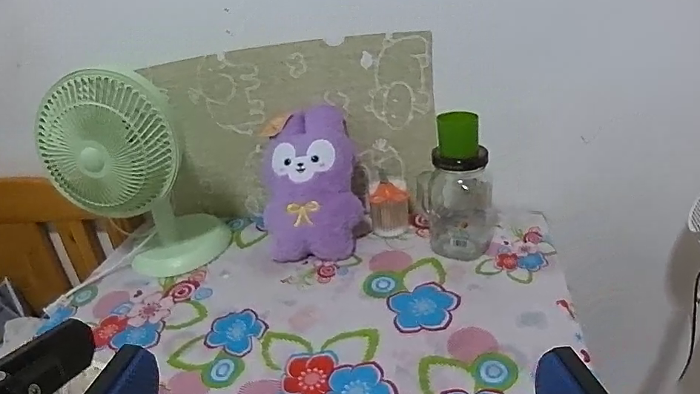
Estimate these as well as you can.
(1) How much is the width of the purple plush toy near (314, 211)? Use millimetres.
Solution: 122 mm
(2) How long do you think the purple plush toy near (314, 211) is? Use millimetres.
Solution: 220 mm
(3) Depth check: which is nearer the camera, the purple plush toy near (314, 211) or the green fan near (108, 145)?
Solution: the green fan
